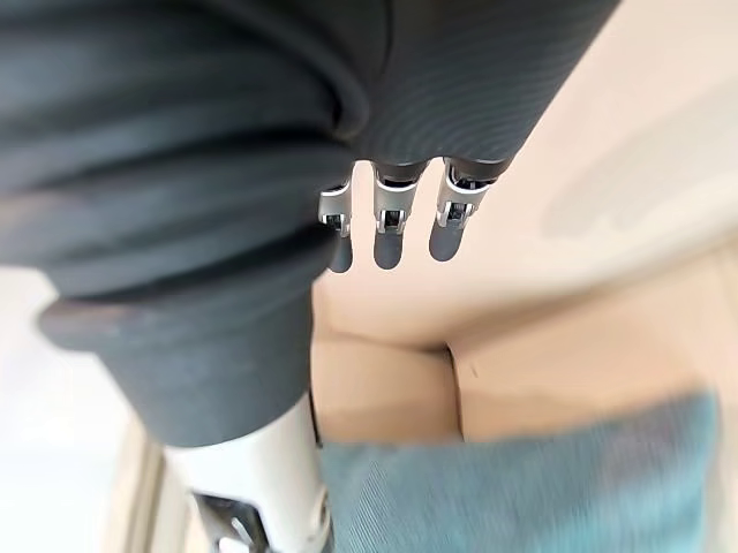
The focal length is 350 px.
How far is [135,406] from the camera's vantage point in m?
0.064

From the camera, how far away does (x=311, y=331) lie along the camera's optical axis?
0.073 m

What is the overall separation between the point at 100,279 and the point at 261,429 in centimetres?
3.9

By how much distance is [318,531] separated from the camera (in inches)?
3.50

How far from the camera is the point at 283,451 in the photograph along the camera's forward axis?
7.5cm

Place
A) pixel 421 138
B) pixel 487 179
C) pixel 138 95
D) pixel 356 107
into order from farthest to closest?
1. pixel 487 179
2. pixel 421 138
3. pixel 356 107
4. pixel 138 95

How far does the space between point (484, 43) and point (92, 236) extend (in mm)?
64

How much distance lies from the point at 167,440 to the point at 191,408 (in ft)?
0.044

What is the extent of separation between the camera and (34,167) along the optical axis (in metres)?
0.039

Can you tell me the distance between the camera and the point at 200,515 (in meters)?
0.077

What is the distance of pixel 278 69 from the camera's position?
0.043m

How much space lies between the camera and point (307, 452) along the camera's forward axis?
8.3 cm

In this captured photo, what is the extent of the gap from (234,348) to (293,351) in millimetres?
13

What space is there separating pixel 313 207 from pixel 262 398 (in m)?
0.036

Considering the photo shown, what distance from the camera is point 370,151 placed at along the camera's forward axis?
8.4cm

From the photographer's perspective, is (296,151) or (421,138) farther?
(421,138)

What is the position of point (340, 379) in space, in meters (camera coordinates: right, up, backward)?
(-0.029, -0.133, -0.522)

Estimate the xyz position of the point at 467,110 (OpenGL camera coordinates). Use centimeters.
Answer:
(2.1, 3.6, -6.9)

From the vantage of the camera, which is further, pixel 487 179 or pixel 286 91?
pixel 487 179

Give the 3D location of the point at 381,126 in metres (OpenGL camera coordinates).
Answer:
(0.004, 0.035, -0.074)

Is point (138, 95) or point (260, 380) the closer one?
point (138, 95)

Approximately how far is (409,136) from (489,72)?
0.068 feet

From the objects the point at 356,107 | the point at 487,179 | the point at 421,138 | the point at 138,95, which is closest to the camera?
the point at 138,95
